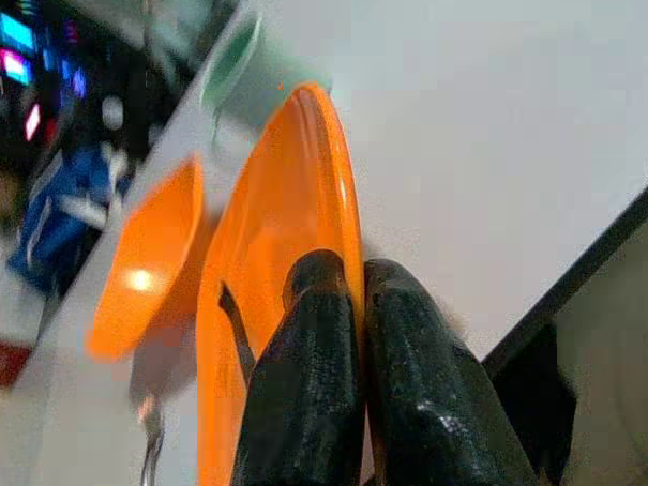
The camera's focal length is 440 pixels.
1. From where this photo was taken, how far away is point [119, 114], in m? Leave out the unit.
1.017
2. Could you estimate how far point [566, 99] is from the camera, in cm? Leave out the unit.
17.7
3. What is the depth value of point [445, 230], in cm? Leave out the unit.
19.9
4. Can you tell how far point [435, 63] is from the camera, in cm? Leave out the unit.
25.0
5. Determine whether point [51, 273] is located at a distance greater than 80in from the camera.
No.
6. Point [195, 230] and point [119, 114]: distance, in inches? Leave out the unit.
33.4
